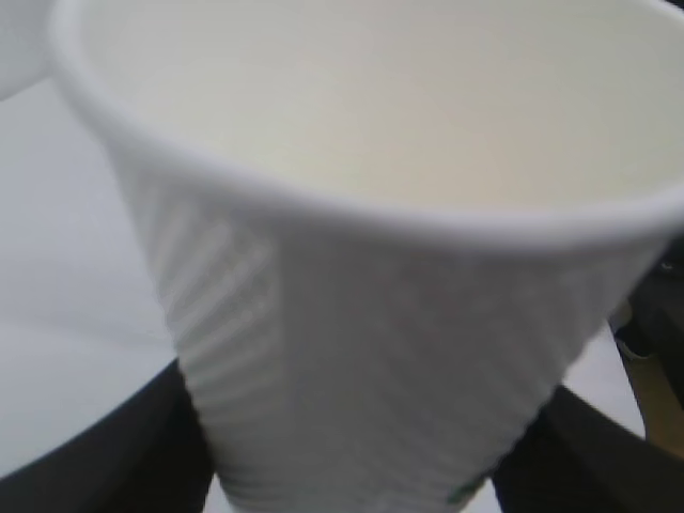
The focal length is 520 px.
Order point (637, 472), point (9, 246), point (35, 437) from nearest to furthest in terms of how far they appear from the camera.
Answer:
point (637, 472)
point (35, 437)
point (9, 246)

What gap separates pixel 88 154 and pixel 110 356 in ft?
0.842

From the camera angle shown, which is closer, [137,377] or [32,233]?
[137,377]

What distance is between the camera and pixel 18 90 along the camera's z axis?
577 millimetres

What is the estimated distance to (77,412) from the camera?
0.272 m

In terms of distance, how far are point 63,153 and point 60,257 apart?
159 millimetres

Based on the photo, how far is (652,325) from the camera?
12.86 inches

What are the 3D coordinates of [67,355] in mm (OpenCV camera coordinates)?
(-156, 66, 301)

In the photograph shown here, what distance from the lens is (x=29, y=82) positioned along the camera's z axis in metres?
0.585

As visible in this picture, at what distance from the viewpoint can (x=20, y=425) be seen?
26.2 cm

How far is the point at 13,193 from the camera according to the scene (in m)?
0.426

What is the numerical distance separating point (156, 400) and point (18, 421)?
23.2 cm

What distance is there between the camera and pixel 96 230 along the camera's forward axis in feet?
1.306

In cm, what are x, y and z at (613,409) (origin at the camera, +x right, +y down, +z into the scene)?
(15.5, 9.8, 30.3)

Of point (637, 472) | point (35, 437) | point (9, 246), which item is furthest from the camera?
point (9, 246)

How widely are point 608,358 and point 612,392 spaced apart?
29mm

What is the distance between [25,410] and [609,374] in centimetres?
33.0

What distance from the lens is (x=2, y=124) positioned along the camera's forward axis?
51.9 cm

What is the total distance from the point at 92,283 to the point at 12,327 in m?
0.053

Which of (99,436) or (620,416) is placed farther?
(620,416)

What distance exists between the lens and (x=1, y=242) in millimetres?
375

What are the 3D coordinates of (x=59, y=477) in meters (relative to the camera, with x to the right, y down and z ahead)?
(-0.035, 0.030, 0.066)
